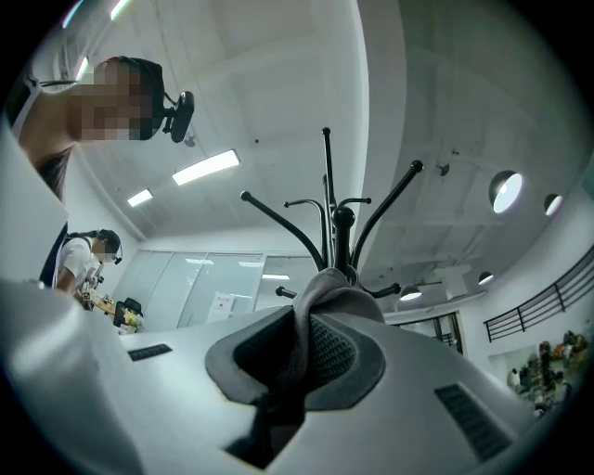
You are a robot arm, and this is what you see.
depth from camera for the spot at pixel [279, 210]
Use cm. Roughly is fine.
261 centimeters
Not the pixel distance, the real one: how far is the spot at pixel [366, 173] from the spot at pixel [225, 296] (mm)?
2001 millimeters
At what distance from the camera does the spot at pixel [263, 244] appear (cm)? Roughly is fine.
216 centimeters
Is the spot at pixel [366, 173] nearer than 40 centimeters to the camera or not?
nope
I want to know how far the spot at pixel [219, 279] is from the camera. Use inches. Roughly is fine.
72 inches
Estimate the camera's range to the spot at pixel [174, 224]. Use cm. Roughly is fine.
325 centimeters
